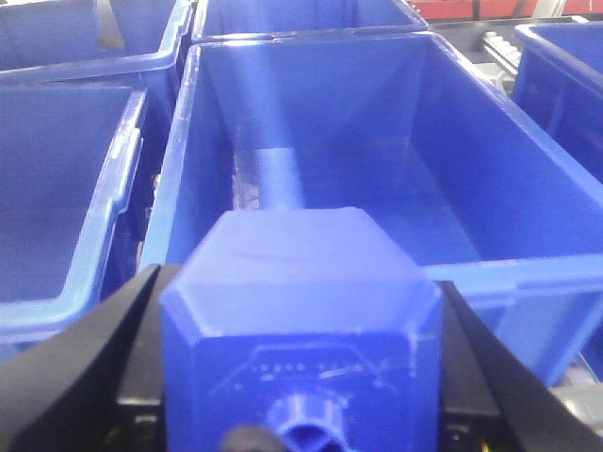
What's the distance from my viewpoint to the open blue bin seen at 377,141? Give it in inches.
about 29.5 inches
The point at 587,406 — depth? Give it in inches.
about 15.3 inches
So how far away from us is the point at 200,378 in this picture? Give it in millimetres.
about 67 millimetres
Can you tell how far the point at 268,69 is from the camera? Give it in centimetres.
about 67.0 centimetres
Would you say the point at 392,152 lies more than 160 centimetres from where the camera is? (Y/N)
N
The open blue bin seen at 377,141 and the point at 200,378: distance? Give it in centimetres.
about 71.0 centimetres
